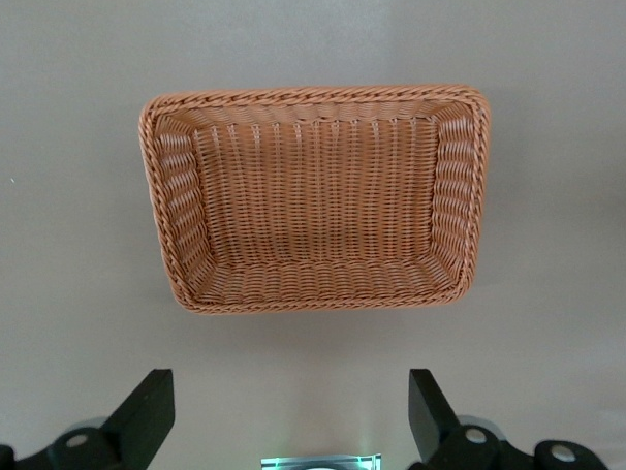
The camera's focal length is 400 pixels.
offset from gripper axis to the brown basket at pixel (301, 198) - 1cm to the left / 7cm up
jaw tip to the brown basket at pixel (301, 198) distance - 32cm
